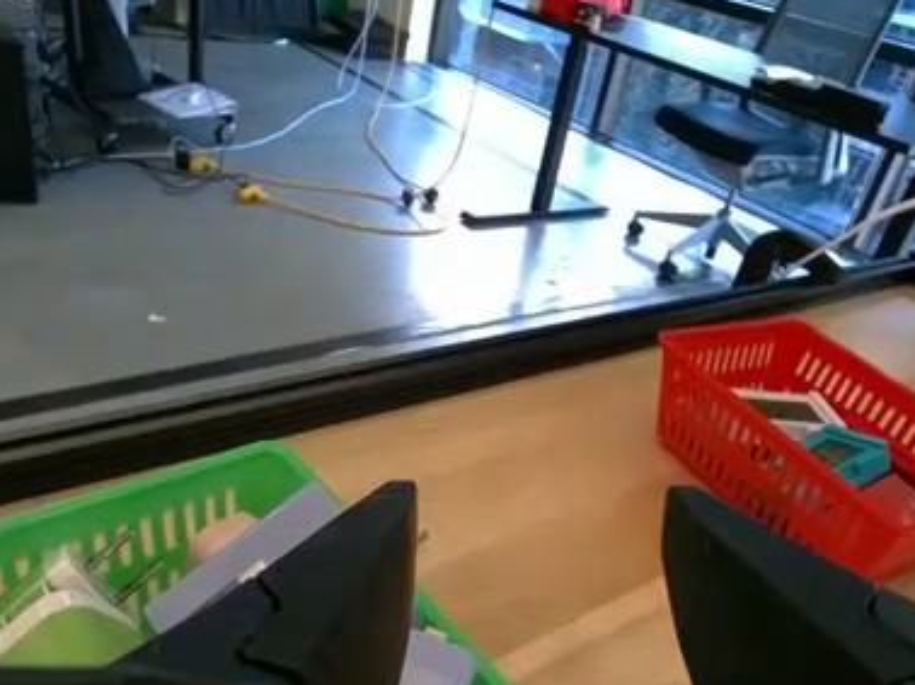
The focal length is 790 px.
Must the jaws be moved left so they line up with the green basket at (x=47, y=540)?

yes

Along the tool's pointing axis, how far past the tip is the green basket at (x=47, y=540)? Give it in m.

About 0.096 m along the axis.

